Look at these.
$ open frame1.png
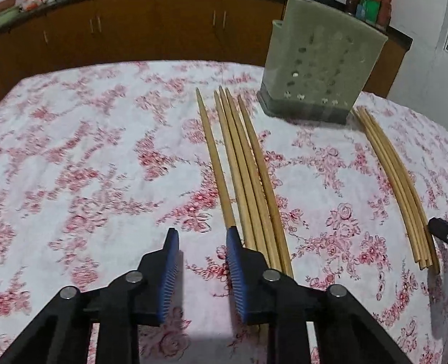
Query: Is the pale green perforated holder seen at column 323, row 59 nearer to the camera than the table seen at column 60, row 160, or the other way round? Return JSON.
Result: {"estimate": "table"}
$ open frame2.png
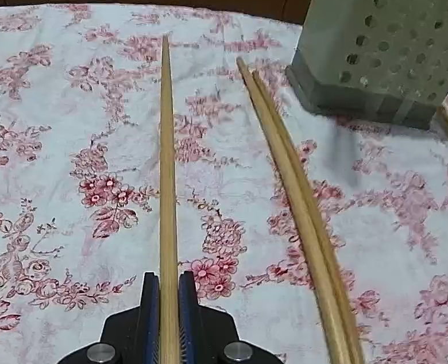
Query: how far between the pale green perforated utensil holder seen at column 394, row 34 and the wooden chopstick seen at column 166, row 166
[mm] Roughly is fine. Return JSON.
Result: {"estimate_mm": 166}
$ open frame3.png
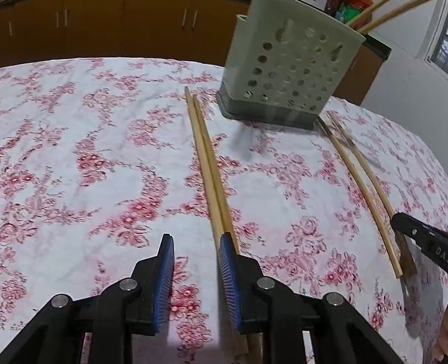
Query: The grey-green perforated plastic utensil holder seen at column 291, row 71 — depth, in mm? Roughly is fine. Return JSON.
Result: {"estimate_mm": 212}
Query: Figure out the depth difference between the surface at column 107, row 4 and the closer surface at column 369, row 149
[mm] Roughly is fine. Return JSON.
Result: {"estimate_mm": 537}
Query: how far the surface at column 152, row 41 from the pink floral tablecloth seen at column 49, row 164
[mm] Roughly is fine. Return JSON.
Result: {"estimate_mm": 1293}
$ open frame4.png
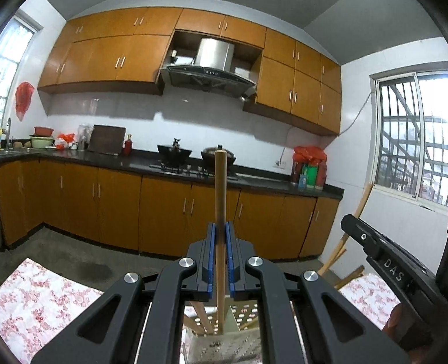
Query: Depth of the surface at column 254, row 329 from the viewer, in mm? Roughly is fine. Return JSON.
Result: {"estimate_mm": 162}
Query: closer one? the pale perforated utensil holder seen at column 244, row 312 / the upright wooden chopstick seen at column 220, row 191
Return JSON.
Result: {"estimate": "upright wooden chopstick"}
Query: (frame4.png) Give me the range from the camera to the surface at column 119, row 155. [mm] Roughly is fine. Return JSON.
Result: {"estimate_mm": 1582}
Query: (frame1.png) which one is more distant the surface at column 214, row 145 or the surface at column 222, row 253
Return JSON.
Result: {"estimate": "surface at column 214, row 145"}
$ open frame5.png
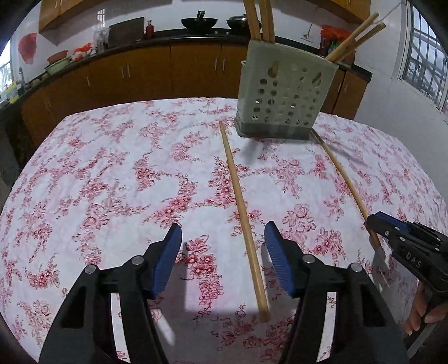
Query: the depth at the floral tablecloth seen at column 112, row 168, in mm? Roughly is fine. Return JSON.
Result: {"estimate_mm": 189}
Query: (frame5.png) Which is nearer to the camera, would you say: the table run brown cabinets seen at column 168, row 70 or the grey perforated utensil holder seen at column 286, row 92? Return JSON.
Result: {"estimate": "grey perforated utensil holder"}
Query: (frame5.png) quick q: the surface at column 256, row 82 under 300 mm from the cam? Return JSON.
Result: {"estimate": true}
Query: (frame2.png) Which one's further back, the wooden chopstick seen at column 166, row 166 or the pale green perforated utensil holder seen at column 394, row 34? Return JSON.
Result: {"estimate": "pale green perforated utensil holder"}
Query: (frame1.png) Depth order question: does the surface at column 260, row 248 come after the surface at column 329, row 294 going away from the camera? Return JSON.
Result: {"estimate": true}
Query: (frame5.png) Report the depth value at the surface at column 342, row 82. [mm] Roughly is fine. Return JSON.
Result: {"estimate_mm": 1163}
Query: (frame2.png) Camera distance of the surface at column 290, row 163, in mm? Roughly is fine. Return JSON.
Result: {"estimate_mm": 188}
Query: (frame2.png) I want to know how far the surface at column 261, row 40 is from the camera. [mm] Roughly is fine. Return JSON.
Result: {"estimate_mm": 294}
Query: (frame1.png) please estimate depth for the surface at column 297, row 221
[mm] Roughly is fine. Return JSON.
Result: {"estimate_mm": 170}
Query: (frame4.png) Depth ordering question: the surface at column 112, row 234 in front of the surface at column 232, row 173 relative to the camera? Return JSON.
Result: {"estimate": true}
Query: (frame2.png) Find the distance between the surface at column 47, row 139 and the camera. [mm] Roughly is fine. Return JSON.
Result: {"estimate_mm": 168}
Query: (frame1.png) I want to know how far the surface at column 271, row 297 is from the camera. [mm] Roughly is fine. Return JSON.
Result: {"estimate_mm": 73}
